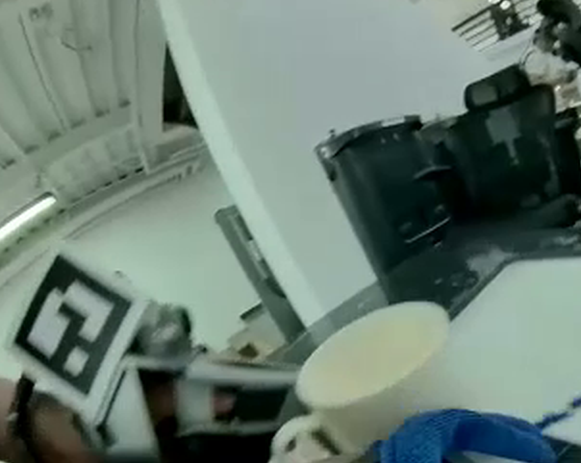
Pixel (x=372, y=200) appears at a camera distance of one hundred twenty-four centimetres.
Ranking pixel (x=501, y=52) and pixel (x=202, y=98) by depth, the farther comes out as pixel (x=501, y=52).
The depth of pixel (x=476, y=89) is one hundred twenty-five centimetres.
Along the camera's viewing axis, pixel (x=470, y=102) is one hundred twenty-nine centimetres out.
Pixel (x=231, y=308) is at a depth of four hundred fifteen centimetres.
The distance from the camera to pixel (x=183, y=206) is four hundred thirty centimetres.
The Euclidean distance from pixel (x=231, y=308) to pixel (x=501, y=52) measures six hundred fifteen centimetres.
The distance from pixel (x=372, y=200) to pixel (x=202, y=98) is seventy-three centimetres.
